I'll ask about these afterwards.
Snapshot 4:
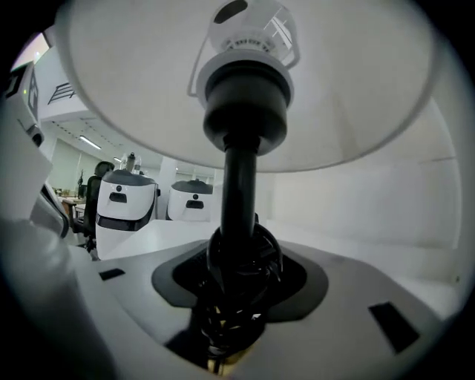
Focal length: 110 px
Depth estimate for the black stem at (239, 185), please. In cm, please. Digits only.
6.2
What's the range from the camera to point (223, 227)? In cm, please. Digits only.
6.8
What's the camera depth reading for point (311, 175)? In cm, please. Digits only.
38.3
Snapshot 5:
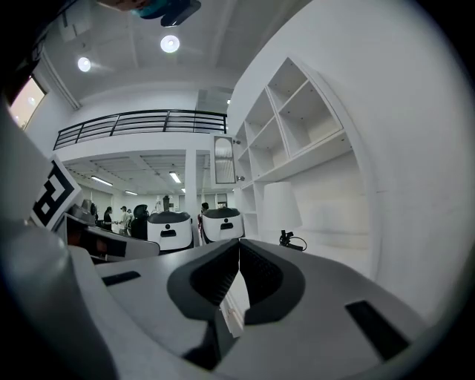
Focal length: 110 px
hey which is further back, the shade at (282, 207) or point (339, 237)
point (339, 237)
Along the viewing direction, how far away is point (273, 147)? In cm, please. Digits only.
100.7
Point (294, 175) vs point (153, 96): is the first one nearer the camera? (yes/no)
yes
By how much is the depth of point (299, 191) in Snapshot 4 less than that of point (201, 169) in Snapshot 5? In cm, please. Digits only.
323.1
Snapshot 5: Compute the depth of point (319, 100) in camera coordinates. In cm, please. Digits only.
45.0
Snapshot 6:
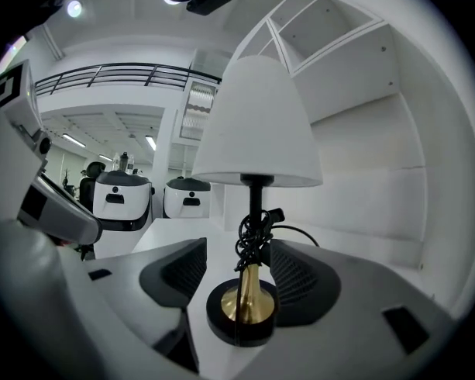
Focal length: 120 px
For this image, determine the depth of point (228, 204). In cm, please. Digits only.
60.2
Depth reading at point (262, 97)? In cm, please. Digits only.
9.1
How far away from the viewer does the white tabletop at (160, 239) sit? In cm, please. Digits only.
39.2
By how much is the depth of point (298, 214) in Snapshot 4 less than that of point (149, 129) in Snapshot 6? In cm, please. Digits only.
222.6
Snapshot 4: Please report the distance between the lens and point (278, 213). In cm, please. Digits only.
52.3
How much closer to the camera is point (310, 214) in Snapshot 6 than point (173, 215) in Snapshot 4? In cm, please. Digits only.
54.6
